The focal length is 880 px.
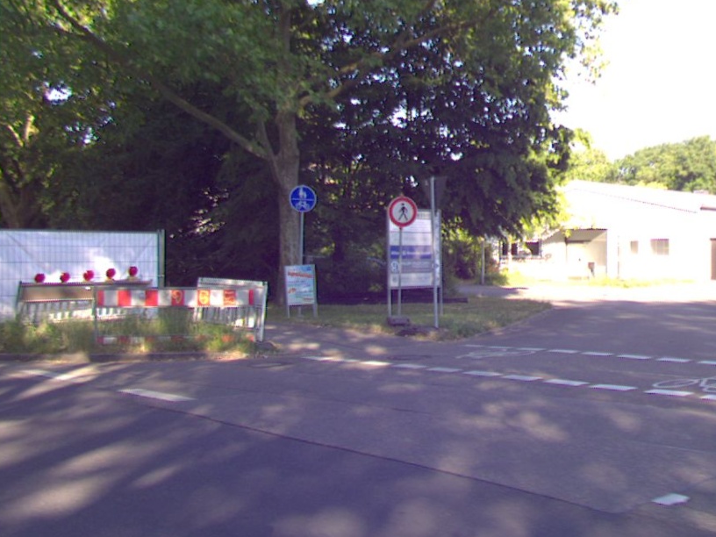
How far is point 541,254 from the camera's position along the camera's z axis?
1855 inches

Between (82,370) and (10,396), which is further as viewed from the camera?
(82,370)

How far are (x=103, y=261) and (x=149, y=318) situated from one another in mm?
3434

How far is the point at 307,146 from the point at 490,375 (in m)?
16.8

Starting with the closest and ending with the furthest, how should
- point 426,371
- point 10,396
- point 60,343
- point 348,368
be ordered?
point 10,396
point 426,371
point 348,368
point 60,343

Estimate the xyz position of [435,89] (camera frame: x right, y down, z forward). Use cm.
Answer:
(222, -494, 2475)

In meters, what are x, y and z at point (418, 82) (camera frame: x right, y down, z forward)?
(1.73, -5.06, 24.35)

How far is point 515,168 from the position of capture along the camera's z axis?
24.9m

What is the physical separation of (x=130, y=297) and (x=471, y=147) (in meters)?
14.0

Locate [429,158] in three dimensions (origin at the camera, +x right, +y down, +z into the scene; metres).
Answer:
(2.17, -3.22, 26.30)

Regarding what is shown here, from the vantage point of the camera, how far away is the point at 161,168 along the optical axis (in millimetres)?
37639

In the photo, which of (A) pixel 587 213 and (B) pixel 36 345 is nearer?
(B) pixel 36 345

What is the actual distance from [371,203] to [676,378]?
17.9 meters

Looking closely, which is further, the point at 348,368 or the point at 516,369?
the point at 348,368

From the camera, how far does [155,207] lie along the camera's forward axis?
37.9 m

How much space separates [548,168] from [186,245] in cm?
1285

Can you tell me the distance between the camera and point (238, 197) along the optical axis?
92.0 feet

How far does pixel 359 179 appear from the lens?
2563 cm

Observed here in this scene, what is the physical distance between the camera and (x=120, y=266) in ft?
61.7

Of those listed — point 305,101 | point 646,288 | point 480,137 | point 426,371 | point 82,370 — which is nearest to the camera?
point 426,371

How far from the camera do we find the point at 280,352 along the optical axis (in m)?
14.6

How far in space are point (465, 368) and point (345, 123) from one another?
16.7 m

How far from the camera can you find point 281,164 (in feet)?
80.0
